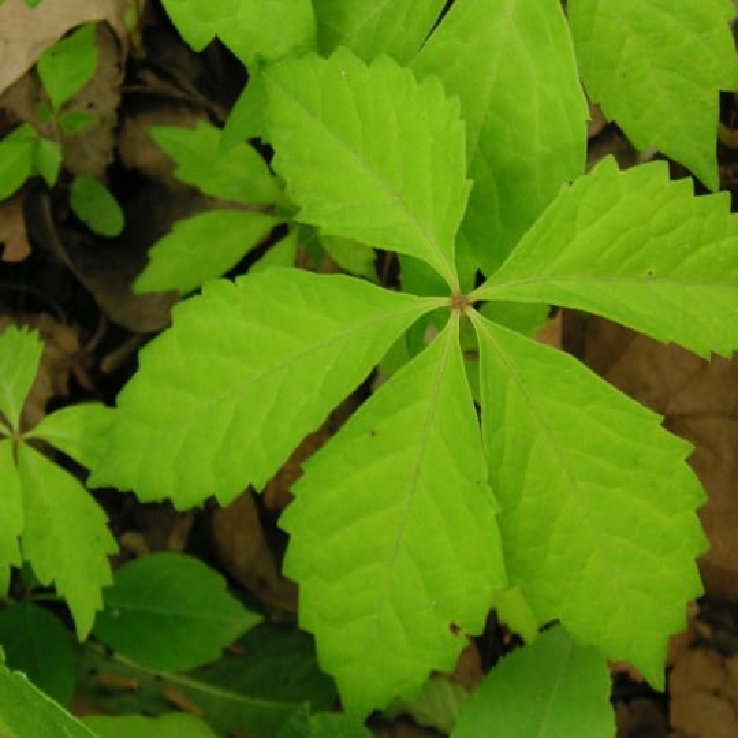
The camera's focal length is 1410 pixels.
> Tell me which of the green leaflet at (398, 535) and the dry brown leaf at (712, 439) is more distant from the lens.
the dry brown leaf
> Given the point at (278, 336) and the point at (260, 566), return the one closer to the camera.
the point at (278, 336)
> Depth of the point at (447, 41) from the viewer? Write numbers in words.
thirty-one centimetres
